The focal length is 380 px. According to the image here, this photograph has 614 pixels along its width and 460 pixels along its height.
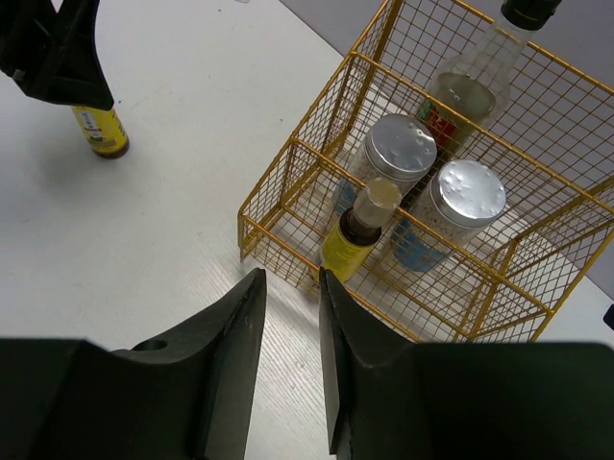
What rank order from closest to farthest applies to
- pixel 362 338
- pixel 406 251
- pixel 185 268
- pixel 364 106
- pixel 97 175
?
pixel 362 338 → pixel 406 251 → pixel 185 268 → pixel 97 175 → pixel 364 106

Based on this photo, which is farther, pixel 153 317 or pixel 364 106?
pixel 364 106

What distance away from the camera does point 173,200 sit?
45.1 cm

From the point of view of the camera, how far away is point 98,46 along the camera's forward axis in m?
0.539

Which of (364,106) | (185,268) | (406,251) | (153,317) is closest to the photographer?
(406,251)

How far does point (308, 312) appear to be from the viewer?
41.6 cm

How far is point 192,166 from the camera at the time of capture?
1.559ft

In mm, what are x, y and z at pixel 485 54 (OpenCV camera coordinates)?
(134, -132, 282)

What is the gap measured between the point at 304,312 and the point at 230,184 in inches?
7.23

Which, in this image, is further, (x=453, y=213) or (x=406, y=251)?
(x=406, y=251)

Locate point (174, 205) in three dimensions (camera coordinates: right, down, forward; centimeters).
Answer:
(-15.8, -3.0, 44.9)

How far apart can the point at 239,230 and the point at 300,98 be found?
284mm

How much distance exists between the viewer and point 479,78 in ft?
0.969

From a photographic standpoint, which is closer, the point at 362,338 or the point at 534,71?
the point at 362,338

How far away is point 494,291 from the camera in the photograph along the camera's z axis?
1.368 ft

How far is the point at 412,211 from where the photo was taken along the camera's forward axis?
0.330 meters

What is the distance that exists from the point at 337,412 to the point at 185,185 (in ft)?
1.420

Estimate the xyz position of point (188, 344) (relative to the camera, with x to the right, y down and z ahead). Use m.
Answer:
(-0.024, 0.023, 0.076)

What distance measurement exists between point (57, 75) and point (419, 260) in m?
0.358

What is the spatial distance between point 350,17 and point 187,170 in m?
0.330

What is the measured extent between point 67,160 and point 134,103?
116 millimetres

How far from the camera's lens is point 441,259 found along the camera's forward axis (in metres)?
0.347

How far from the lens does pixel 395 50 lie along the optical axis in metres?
0.528
